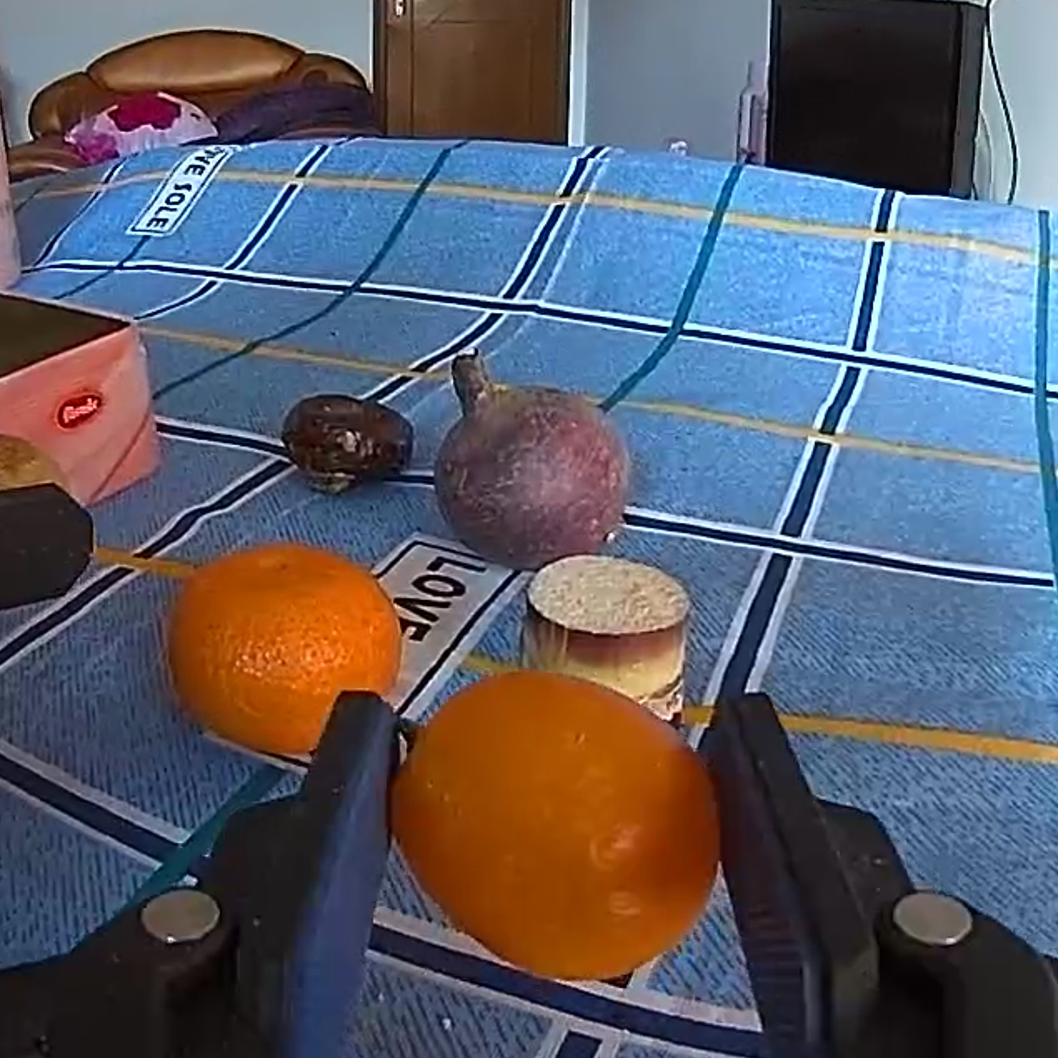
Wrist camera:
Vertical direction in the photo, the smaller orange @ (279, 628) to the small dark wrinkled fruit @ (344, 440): up.
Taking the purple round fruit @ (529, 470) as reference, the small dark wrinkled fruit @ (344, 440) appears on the left side in the photo.
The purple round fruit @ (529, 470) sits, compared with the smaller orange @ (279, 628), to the right in the photo.
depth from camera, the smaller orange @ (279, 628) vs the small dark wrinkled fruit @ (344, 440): closer
